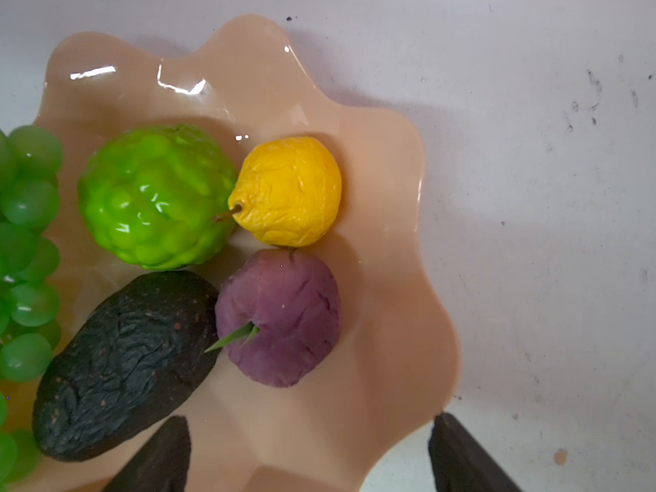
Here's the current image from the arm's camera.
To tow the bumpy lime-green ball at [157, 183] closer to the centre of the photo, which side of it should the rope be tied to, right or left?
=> right
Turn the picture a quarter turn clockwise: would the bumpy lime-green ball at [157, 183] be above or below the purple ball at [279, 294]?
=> above
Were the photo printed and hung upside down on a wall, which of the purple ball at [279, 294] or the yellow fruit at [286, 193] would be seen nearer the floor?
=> the yellow fruit
